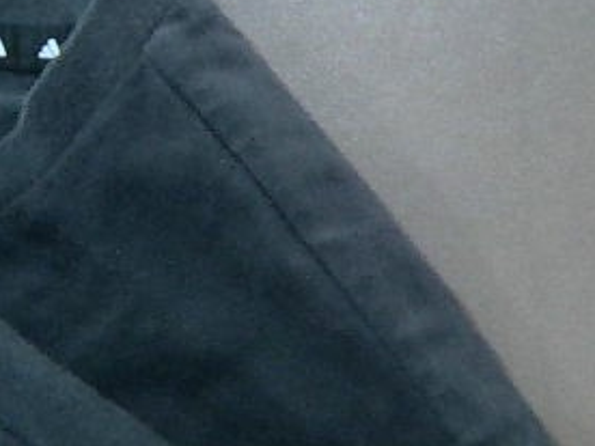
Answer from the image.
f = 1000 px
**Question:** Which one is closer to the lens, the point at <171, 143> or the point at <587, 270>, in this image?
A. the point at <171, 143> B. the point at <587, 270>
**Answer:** B

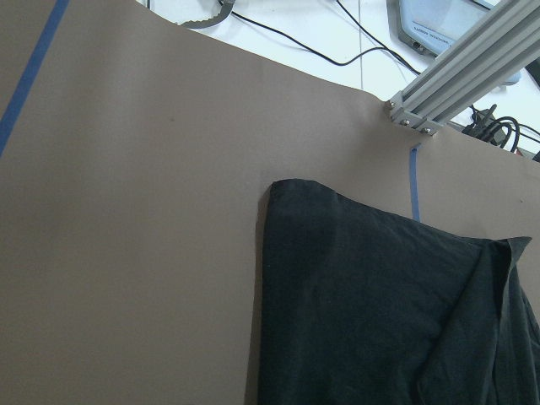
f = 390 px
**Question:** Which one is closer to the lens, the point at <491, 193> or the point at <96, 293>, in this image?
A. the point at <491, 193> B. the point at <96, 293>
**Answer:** B

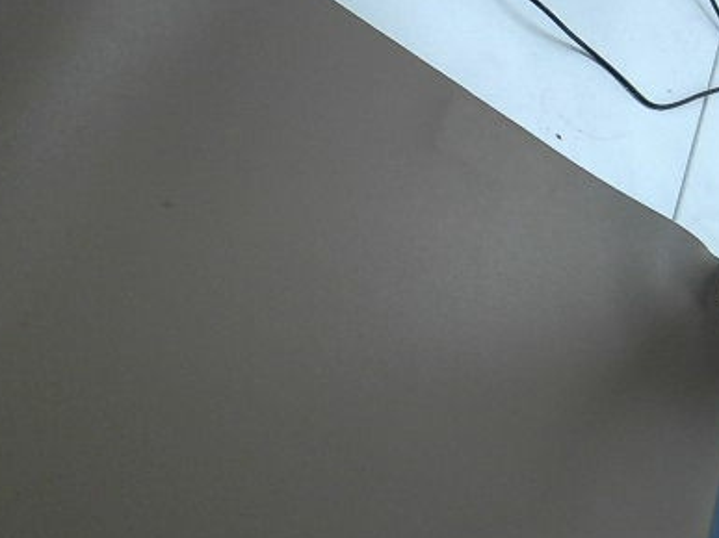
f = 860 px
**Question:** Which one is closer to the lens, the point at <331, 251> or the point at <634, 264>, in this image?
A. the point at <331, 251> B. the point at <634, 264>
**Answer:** A

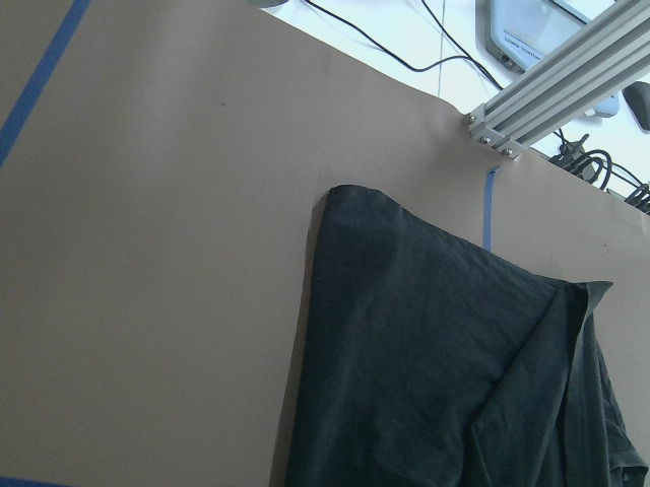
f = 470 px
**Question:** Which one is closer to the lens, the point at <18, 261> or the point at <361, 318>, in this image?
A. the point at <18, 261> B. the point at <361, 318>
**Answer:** A

